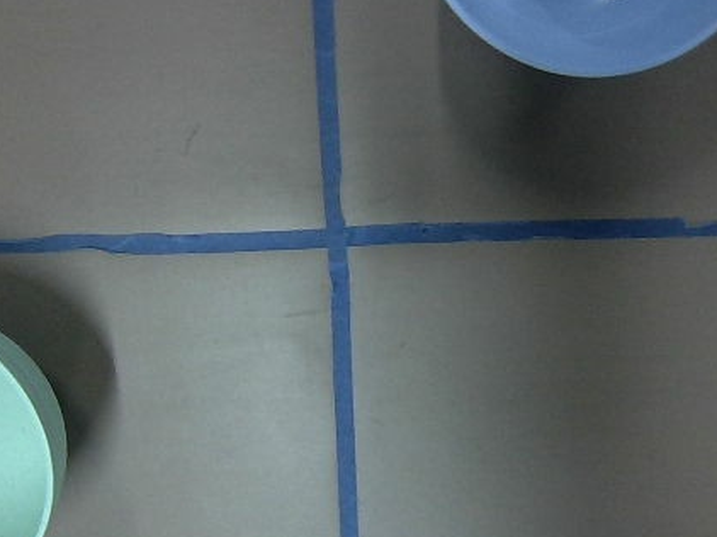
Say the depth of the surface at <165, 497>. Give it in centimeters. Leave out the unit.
43.0
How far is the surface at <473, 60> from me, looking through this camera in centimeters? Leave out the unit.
39.4
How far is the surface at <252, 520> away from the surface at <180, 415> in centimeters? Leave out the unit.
7.1
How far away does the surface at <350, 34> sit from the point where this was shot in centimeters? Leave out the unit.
39.4
